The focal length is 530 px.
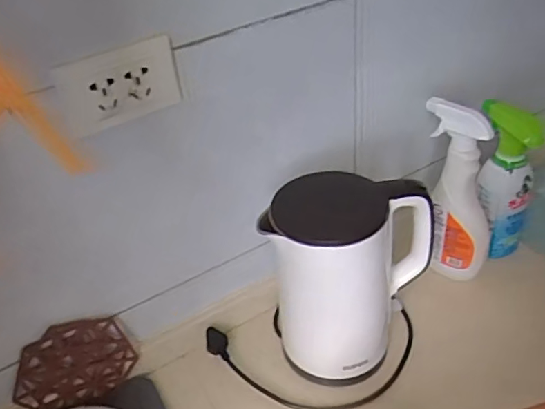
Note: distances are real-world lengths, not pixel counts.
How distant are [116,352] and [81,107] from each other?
325 millimetres

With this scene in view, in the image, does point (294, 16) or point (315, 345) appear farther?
point (315, 345)

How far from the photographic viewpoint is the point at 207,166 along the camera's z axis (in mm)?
607

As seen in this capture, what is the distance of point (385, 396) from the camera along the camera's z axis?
66.7cm

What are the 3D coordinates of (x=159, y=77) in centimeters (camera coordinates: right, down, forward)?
(-11.2, -12.6, 51.8)

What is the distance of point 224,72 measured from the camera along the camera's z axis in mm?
568

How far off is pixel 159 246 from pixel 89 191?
11.6 centimetres

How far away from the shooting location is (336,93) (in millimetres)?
683

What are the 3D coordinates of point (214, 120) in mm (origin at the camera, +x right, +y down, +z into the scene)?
(-65, -94, 589)

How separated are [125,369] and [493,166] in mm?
580

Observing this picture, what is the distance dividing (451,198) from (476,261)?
116 millimetres

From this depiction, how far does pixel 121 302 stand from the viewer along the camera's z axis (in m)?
0.635

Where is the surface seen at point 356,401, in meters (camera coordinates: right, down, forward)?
(0.102, 0.242, 0.657)

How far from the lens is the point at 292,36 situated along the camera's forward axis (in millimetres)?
594

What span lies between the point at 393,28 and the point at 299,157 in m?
0.252

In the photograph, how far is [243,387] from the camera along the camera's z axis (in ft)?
2.204

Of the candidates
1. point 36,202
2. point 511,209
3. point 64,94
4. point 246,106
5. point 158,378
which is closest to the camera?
point 64,94

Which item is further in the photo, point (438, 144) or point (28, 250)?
point (438, 144)

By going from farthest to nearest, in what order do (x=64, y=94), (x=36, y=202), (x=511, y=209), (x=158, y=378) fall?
(x=511, y=209)
(x=158, y=378)
(x=36, y=202)
(x=64, y=94)

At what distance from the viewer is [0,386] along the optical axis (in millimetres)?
597

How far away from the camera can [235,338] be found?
2.395ft

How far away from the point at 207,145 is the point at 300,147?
13.4 cm

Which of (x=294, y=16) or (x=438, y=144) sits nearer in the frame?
(x=294, y=16)
